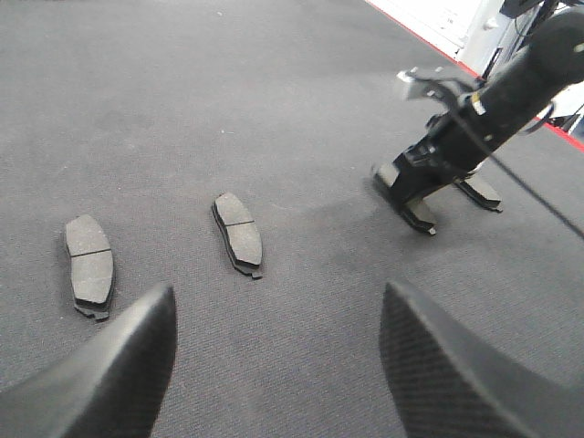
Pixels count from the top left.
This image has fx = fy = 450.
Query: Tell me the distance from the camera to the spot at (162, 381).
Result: Approx. 10.9 cm
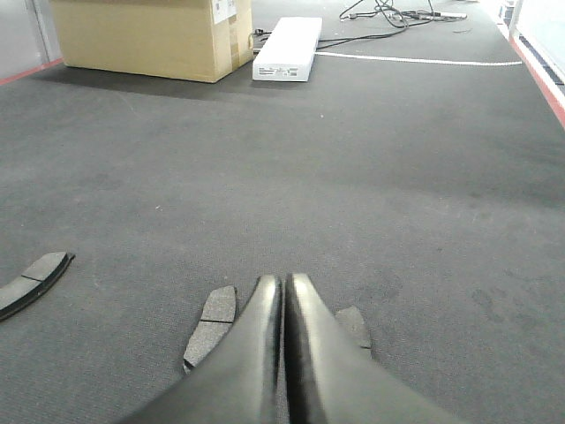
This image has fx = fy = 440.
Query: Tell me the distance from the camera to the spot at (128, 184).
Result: Approx. 66.6 cm
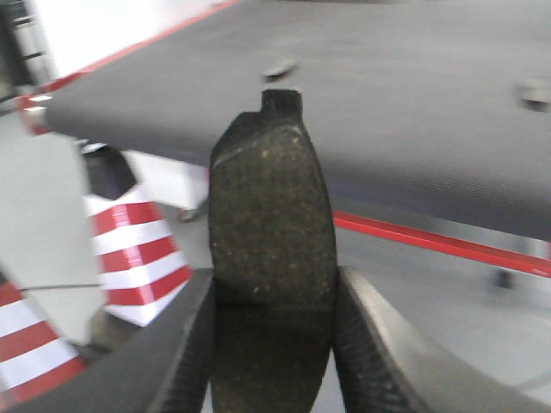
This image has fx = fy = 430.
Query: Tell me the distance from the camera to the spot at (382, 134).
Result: Approx. 67.6 cm
